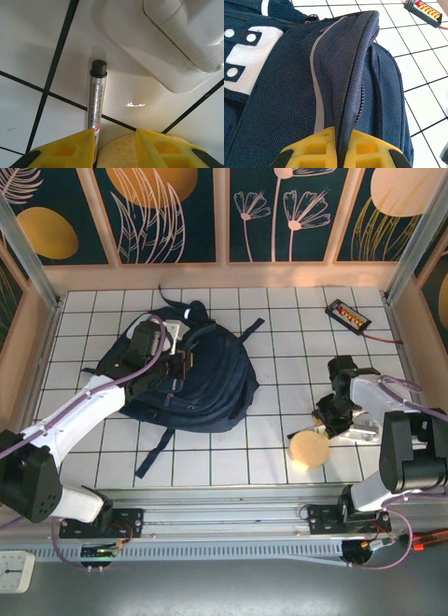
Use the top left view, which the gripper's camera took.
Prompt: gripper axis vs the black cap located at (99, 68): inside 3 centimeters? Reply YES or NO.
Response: NO

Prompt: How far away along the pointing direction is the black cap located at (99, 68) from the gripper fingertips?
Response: Close to 0.8 centimeters.

